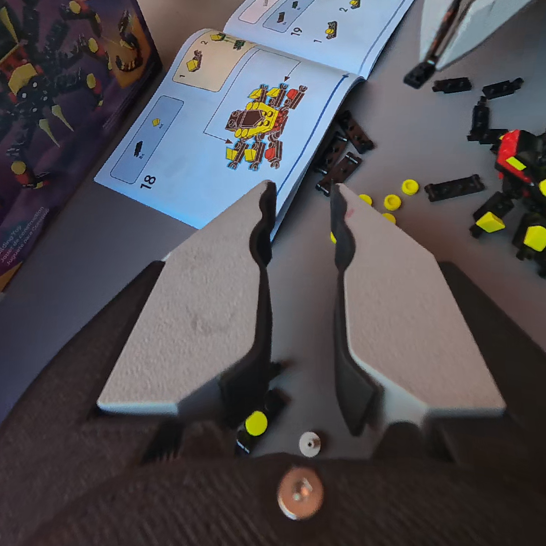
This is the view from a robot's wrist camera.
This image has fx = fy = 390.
What is the distance between the camera and pixel (201,250) (centimeters)? Round it. Return JSON.
Answer:
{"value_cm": 10}
What is the distance between the camera and pixel (189,64) (centimeters)? Round it. Return JSON.
Answer:
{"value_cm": 21}
In the actual world, pixel (189,64) is how far from pixel (73,216) (centimeters)? Round it. Return JSON.
Answer:
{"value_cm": 10}
how about pixel (73,216), is it farther than 10 cm from the camera
Return JSON.
Answer:
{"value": true}
Can you see whether pixel (184,323) or pixel (370,69) is farther from the camera? Return JSON.
Answer:
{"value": "pixel (370,69)"}
How far from the camera would you say pixel (357,40) is (centimeters)? Round it. Return JSON.
Answer:
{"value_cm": 22}
Camera distance of pixel (488,108) (centimeters)? Round it. Return JSON.
Answer:
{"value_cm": 20}
